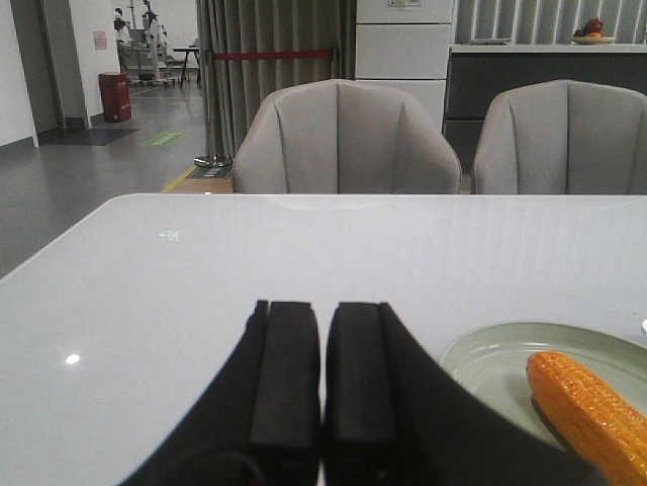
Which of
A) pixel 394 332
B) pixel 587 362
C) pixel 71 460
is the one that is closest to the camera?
pixel 394 332

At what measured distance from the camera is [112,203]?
815 mm

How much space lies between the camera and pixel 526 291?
54.9cm

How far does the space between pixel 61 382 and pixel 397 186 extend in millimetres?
822

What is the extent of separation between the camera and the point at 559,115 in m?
1.14

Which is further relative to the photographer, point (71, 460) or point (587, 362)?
point (587, 362)

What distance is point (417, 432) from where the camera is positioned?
0.226 feet

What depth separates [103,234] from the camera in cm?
69.7

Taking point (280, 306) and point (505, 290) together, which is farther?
point (505, 290)

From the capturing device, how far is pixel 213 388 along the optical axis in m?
0.08

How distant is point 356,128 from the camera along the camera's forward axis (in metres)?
1.14

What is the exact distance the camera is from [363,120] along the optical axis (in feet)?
3.71

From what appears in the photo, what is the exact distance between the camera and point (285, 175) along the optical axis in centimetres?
110.2

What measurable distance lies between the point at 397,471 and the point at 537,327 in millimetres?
399

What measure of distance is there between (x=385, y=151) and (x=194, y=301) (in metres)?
0.69

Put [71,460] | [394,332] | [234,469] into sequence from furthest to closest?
[71,460] → [394,332] → [234,469]

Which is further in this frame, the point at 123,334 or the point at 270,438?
the point at 123,334

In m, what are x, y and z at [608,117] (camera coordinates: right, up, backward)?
(0.631, 0.228, -1.112)

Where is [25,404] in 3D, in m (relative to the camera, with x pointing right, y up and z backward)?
(-0.230, -0.141, -0.384)

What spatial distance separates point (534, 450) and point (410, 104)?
3.625 feet

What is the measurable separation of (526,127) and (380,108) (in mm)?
330

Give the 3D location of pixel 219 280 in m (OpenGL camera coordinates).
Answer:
(-0.121, -0.070, -0.577)

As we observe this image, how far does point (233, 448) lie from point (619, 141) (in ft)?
4.09
